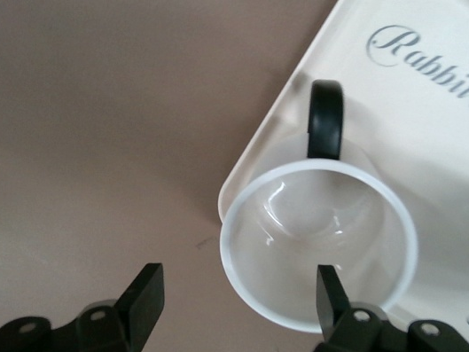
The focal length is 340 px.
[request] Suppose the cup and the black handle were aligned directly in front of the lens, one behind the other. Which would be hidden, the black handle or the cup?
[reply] the cup
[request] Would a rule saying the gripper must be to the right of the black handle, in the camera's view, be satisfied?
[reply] no
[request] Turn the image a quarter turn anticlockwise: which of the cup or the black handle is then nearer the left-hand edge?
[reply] the black handle
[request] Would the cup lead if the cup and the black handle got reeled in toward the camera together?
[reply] no
